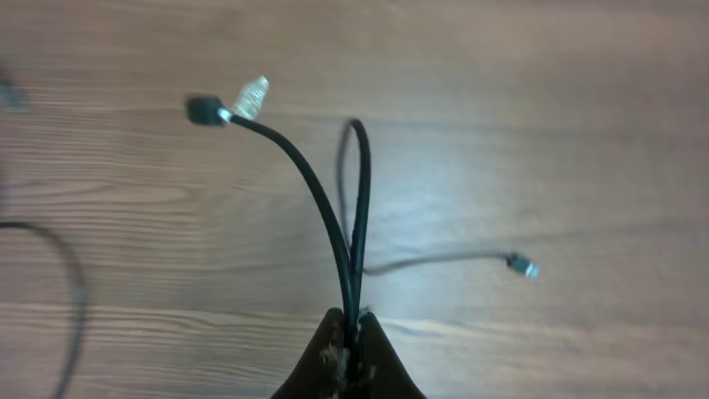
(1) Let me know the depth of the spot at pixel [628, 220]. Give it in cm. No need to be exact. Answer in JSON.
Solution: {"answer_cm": 39}
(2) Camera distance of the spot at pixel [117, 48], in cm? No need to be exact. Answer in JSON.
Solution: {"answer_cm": 39}
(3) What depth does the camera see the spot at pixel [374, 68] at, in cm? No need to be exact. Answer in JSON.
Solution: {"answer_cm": 40}
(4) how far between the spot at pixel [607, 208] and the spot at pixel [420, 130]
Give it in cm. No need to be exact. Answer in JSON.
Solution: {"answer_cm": 23}
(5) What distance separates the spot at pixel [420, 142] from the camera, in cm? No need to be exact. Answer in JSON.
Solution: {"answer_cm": 39}
